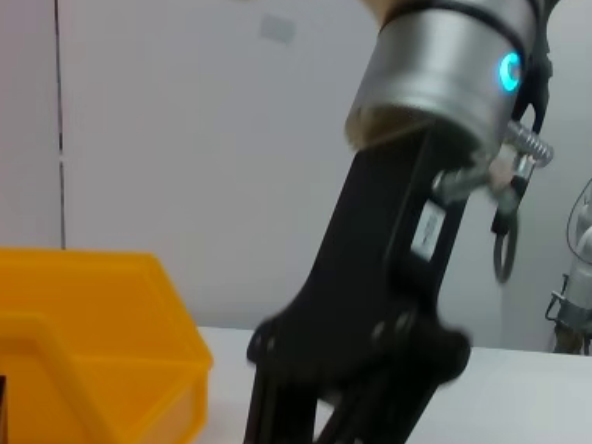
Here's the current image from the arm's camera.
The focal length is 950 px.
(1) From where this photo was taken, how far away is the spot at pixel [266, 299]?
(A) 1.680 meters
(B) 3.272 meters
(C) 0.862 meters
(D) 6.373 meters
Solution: C
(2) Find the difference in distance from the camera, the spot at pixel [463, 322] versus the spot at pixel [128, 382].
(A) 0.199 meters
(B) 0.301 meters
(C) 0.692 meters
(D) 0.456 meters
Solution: B
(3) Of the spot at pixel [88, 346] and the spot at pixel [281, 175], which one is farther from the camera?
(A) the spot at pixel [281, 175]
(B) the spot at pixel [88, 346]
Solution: A
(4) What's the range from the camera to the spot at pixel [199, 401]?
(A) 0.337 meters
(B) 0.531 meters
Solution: B
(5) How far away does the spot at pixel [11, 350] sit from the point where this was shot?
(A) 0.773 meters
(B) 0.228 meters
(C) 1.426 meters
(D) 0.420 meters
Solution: D
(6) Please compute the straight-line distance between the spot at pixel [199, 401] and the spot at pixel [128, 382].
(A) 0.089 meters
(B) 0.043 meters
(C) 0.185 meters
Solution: B
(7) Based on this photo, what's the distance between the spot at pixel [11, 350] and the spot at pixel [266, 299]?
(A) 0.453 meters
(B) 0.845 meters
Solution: A
